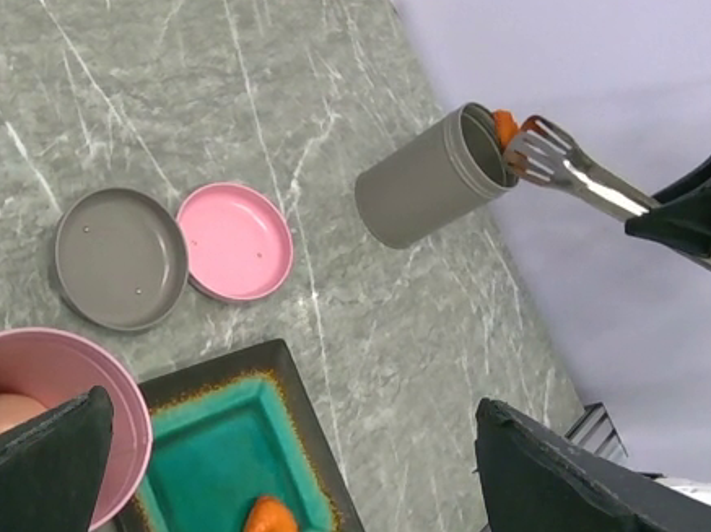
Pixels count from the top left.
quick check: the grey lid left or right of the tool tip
Left.

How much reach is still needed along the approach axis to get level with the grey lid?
Approximately 11.4 inches.

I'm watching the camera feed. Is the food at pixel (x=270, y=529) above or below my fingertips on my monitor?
Below.

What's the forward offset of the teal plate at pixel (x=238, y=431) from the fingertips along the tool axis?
Approximately 7.7 inches.

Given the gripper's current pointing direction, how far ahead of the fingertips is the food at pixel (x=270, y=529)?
Approximately 4.8 inches.

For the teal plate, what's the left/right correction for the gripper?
2.5 inches to the left.

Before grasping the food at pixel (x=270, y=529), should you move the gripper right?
Nope.

